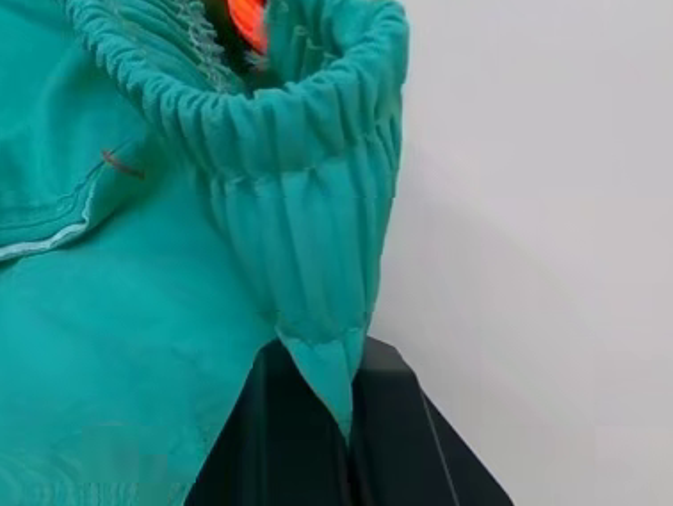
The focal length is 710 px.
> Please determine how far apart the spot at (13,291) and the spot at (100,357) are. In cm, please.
2.4 centimetres.
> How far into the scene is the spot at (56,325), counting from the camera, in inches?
4.6 inches.
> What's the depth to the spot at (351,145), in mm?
68 millimetres.
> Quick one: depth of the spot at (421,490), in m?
0.063 metres.
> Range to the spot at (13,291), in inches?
4.8 inches.
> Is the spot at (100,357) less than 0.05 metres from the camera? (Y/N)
N.
